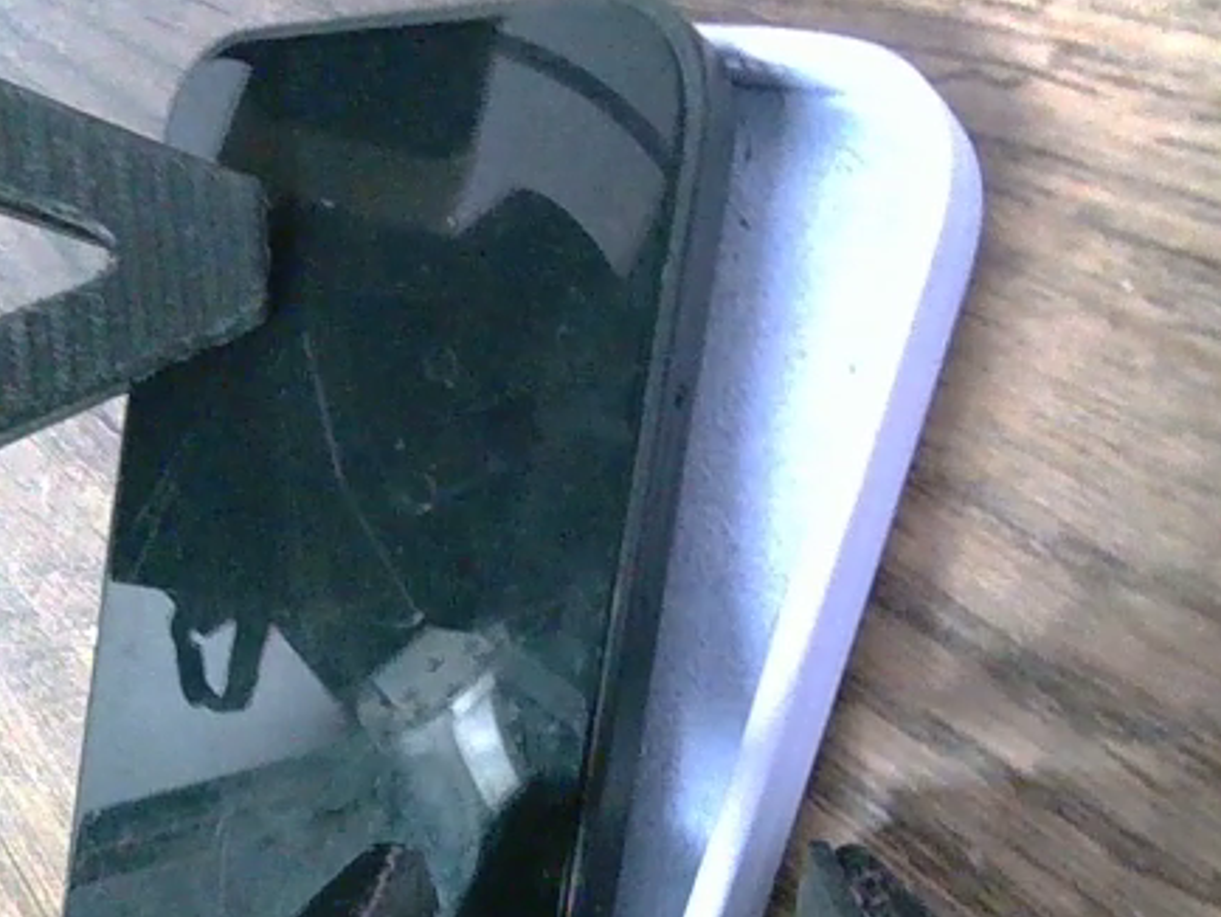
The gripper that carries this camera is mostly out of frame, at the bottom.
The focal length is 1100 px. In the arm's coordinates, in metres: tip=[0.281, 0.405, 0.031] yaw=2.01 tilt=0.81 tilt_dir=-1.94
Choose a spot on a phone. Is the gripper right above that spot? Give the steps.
Phone: at (395, 518)
Where the gripper would land: (617, 913)
Offset right in the image: about -0.021 m
Offset up in the image: about 0.035 m
Image right, in the arm's axes = (cos(yaw), sin(yaw)) = (cos(2.01), sin(2.01)) = (-0.425, 0.905)
Image up, in the arm's axes = (-sin(yaw), cos(yaw)) = (-0.905, -0.425)
Move = offset right * image right + offset up * image up = -0.021 * (-0.425, 0.905) + 0.035 * (-0.905, -0.425) = (-0.023, -0.034) m
Target = tip + move = (0.281, 0.405) + (-0.023, -0.034) = (0.258, 0.371) m
Distance to move = sqrt((-0.023)^2 + (-0.034)^2) = 0.041 m
Lined up (within 0.02 m)? 0.041 >= 0.02, so no
